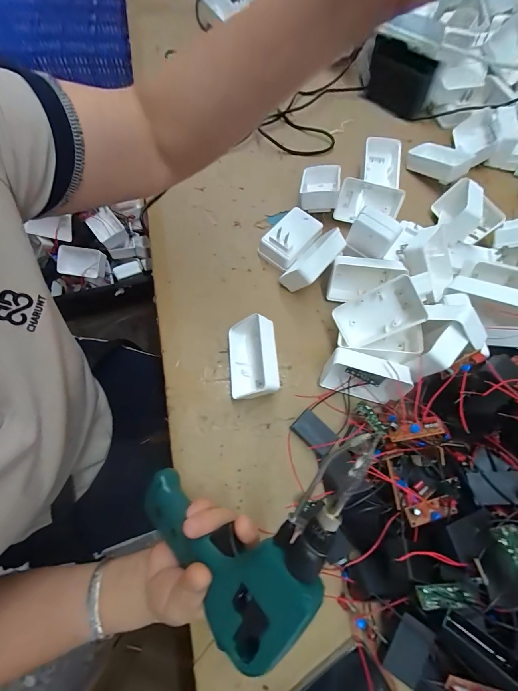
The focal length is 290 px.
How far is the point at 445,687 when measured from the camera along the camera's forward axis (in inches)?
9.15

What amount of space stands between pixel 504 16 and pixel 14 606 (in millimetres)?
1127

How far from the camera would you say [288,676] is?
9.92 inches

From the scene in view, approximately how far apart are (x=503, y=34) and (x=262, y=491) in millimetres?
869

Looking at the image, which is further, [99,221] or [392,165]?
[99,221]

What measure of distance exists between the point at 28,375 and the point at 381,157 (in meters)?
0.57

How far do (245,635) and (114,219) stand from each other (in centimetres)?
69.6

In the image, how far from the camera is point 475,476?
28.2 centimetres

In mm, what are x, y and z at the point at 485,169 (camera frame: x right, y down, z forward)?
(402, -311, 543)

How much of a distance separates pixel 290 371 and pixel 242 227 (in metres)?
0.23

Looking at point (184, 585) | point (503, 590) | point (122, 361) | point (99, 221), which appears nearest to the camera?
point (184, 585)

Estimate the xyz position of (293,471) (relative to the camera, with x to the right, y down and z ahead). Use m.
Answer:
(0.038, 0.141, 0.320)

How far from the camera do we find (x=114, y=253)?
24.68 inches

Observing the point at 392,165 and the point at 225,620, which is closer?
the point at 225,620

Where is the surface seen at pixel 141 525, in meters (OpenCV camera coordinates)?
(-0.168, 0.259, 0.401)

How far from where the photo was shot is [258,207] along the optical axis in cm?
46.0

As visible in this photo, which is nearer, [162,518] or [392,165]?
[162,518]

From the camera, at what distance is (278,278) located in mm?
407

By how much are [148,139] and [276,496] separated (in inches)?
14.72

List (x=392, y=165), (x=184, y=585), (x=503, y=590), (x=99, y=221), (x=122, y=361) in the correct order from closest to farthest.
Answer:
(x=184, y=585), (x=503, y=590), (x=392, y=165), (x=122, y=361), (x=99, y=221)

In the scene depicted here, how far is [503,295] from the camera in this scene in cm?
34.8

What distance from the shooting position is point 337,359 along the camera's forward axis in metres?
0.32

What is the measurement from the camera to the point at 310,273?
362 millimetres
